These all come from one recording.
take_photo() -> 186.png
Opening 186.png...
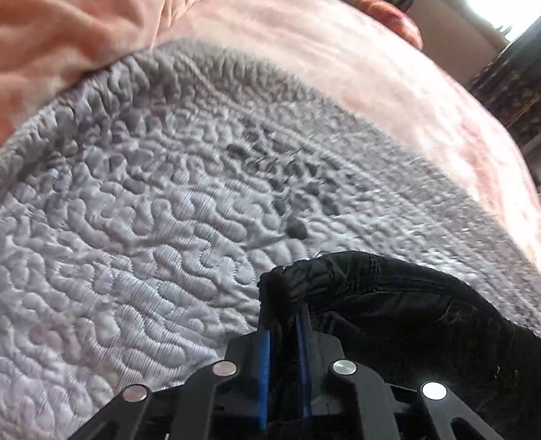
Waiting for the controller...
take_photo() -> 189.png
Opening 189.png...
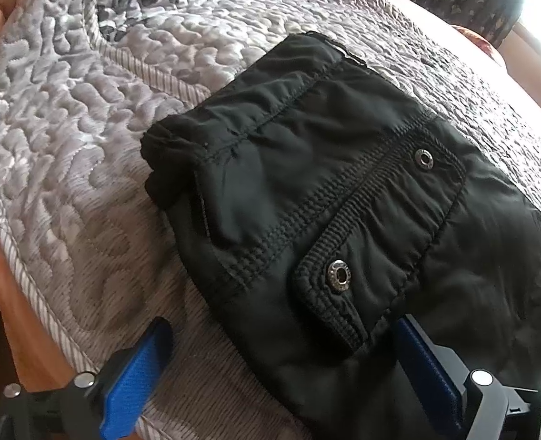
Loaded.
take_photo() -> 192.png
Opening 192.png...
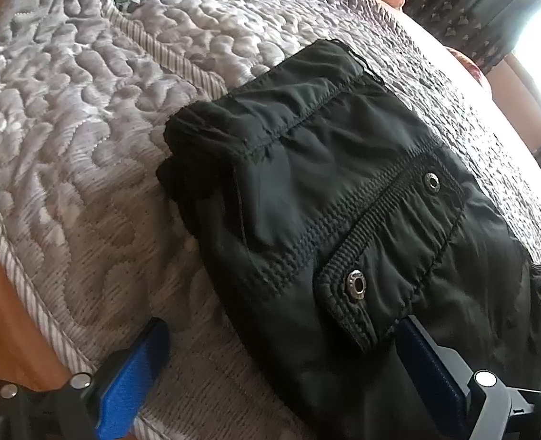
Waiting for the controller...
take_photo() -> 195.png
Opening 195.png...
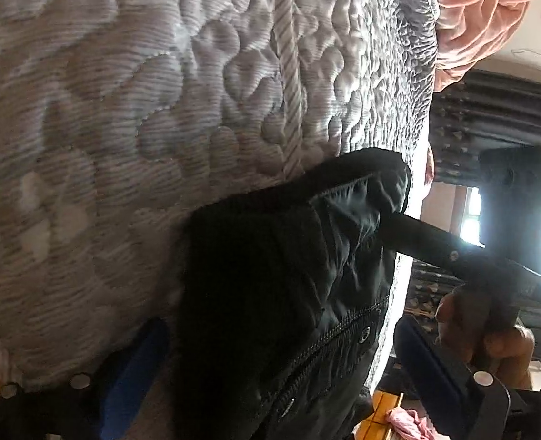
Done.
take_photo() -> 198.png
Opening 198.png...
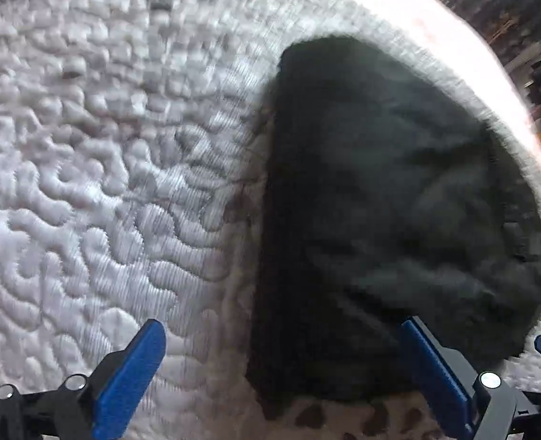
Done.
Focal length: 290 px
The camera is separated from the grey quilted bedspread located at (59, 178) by 15.6 cm.
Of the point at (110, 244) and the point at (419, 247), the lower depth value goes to the point at (419, 247).
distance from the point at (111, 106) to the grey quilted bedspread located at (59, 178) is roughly 6.7 cm
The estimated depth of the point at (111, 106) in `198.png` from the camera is 18.4 cm.
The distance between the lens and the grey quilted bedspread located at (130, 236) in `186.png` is 23.2 cm.
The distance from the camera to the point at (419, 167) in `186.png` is 46.8 cm.
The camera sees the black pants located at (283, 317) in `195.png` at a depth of 8.5 cm.
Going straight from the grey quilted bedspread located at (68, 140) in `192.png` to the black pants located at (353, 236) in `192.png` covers 14.5 cm.
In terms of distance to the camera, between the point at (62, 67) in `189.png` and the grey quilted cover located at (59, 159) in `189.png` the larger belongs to the point at (62, 67) in `189.png`.
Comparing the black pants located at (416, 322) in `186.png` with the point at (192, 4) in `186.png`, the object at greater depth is the point at (192, 4) in `186.png`.
